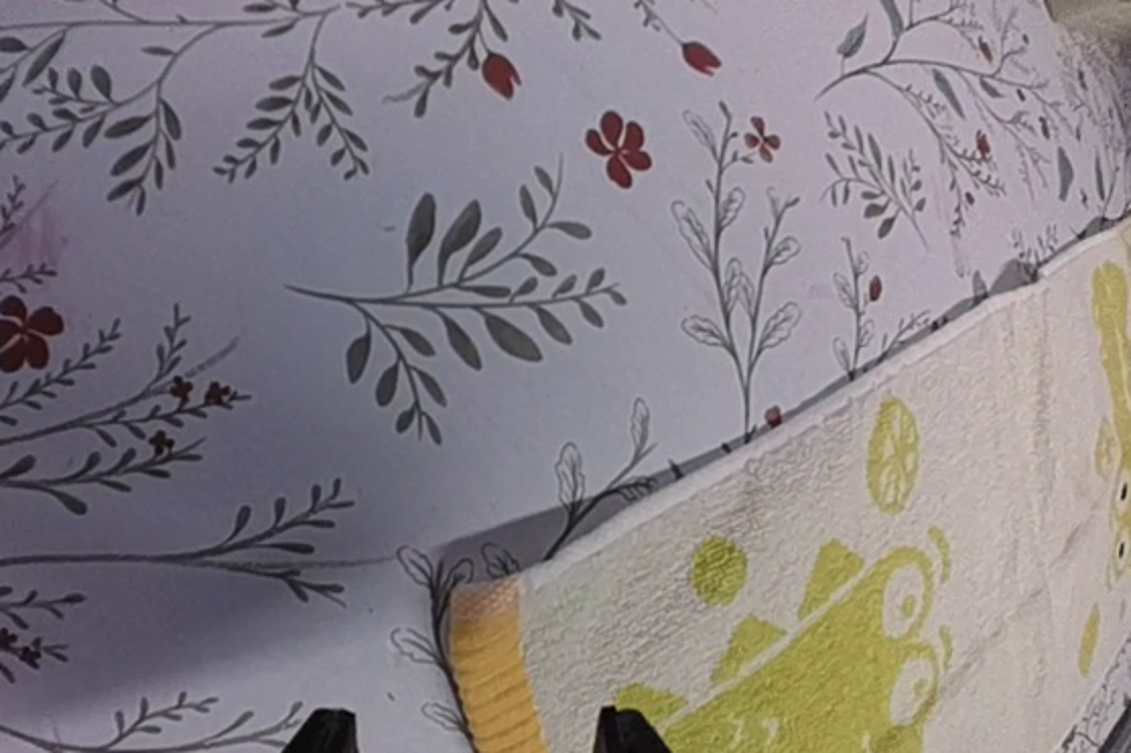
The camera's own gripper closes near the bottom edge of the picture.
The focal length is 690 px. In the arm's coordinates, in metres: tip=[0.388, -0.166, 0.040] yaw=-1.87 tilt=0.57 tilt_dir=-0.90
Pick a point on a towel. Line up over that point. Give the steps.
Towel: at (861, 618)
Spot straight below the gripper: (411, 655)
Error right in the image ~ 0.133 m
Error up in the image ~ -0.012 m (as if seen from straight overhead; perspective puts the point's pixel above the landing spot)
Image right, in the arm's axes = (cos(yaw), sin(yaw)) = (cos(-1.87), sin(-1.87)) = (-0.295, -0.956)
Image up, in the arm's axes = (-sin(yaw), cos(yaw)) = (0.956, -0.295)
Move = error right * image right + error up * image up = 0.133 * (-0.295, -0.956) + (-0.012) * (0.956, -0.295) = (-0.051, -0.124) m
Target = tip + move = (0.388, -0.166) + (-0.051, -0.124) = (0.337, -0.290) m
Length of the move = sqrt((-0.051)**2 + (-0.124)**2) = 0.134 m
Already lined up (within 0.02 m)? 0.134 >= 0.02, so no
